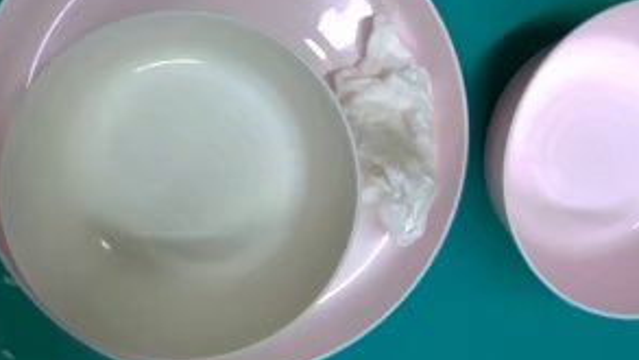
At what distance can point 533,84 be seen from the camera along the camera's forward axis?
0.253 meters

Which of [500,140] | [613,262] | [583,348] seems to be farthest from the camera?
[583,348]

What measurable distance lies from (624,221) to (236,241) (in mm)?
171

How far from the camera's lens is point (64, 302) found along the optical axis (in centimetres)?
25.4

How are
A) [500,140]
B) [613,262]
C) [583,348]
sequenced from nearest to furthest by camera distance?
[500,140], [613,262], [583,348]

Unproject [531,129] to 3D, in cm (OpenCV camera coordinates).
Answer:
(8.8, -2.1, 29.9)

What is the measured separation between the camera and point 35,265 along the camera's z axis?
250 mm

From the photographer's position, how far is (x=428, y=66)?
27.5 cm

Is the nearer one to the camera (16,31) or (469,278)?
(16,31)

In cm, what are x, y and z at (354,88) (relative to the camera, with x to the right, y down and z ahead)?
(1.3, -3.5, 27.4)

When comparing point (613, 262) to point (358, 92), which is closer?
point (358, 92)

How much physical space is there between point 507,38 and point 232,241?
140mm

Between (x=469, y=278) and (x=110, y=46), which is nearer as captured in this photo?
(x=110, y=46)

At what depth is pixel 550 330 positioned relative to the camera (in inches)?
12.72

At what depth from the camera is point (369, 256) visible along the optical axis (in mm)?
287

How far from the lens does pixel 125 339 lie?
25.7cm

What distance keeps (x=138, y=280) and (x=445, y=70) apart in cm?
14.4

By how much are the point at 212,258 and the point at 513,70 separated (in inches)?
5.77

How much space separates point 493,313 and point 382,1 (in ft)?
0.475

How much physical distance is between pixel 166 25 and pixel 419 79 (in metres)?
0.097

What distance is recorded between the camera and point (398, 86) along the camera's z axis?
0.897 ft

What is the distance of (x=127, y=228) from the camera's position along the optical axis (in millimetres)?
277

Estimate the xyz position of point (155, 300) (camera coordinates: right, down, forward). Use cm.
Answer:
(-6.4, 4.7, 27.4)
